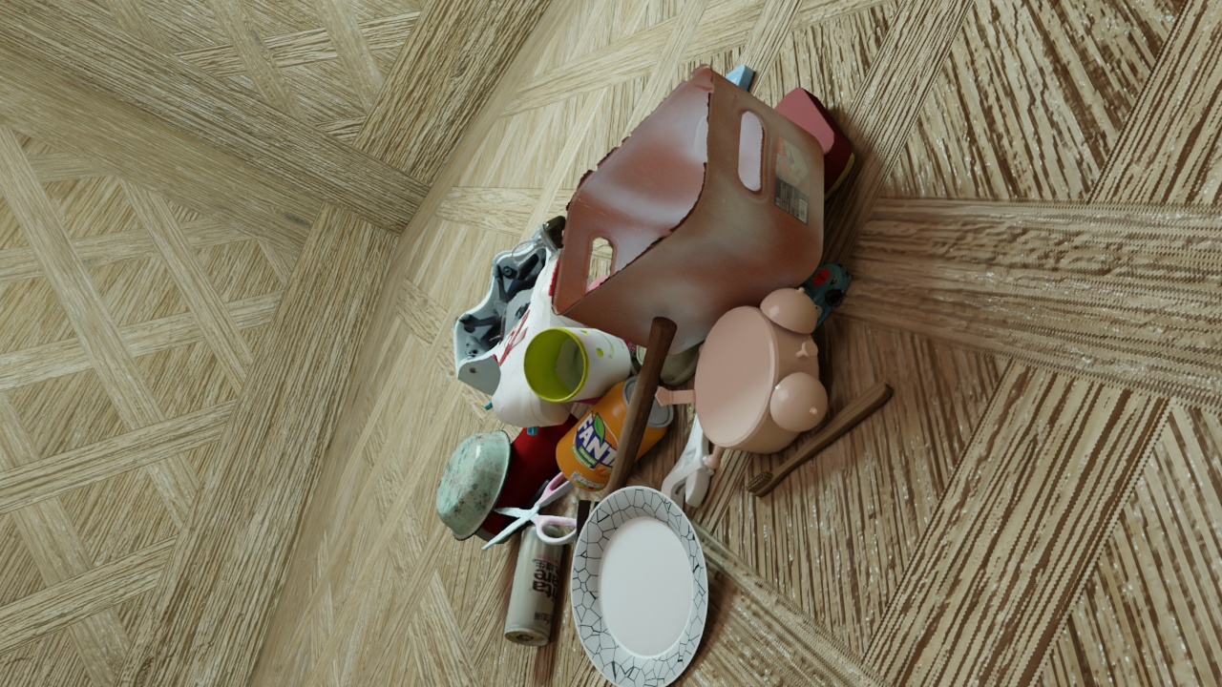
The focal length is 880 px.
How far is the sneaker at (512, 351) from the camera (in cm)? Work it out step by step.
Edge pixels: (551, 256), (525, 428)
Actual span parallel to the image plane ≈ 21.5 cm
Apparent span = √((551 − 525)² + (428 − 256)²) = 174 px
Depth = focal length × actual span / apparent span = 880 × 21.5 / 174 = 108.7 cm
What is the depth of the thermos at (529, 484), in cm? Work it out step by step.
Edge pixels: (575, 418), (476, 535)
Actual span parallel to the image plane ≈ 20.8 cm
Apparent span = √((575 − 476)² + (535 − 418)²) = 153 px
Depth = focal length × actual span / apparent span = 880 × 20.8 / 153 = 119.6 cm
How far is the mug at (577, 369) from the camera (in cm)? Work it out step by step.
Edge pixels: (523, 364), (632, 364)
Actual span parallel to the image plane ≈ 12.3 cm
Apparent span = 632 − 523 = 109 px
Depth = focal length × actual span / apparent span = 880 × 12.3 / 109 = 99.3 cm
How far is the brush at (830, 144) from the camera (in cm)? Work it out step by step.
Edge pixels: (791, 91), (843, 181)
Actual span parallel to the image plane ≈ 11.0 cm
Apparent span = √((843 − 791)² + (181 − 91)²) = 104 px
Depth = focal length × actual span / apparent span = 880 × 11.0 / 104 = 93.1 cm
